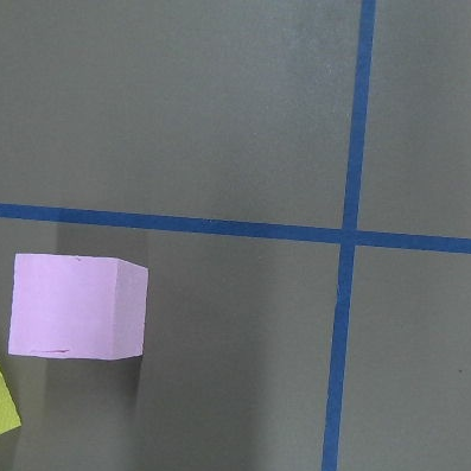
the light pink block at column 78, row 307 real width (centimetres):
8
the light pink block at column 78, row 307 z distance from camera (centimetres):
32
